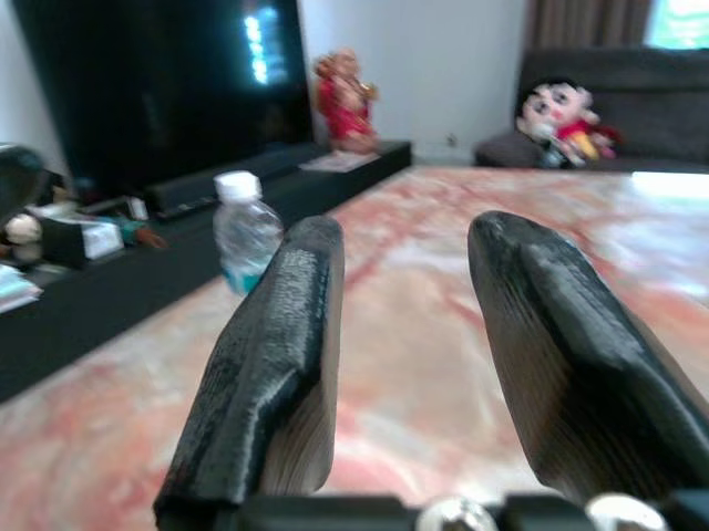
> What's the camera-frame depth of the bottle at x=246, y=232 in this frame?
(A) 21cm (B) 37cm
B
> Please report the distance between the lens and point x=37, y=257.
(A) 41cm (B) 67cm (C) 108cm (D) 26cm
C
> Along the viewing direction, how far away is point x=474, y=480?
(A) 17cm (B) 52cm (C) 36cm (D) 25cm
D
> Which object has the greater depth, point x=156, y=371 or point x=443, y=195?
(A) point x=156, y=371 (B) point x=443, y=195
B
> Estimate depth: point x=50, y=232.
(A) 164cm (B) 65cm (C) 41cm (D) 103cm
D
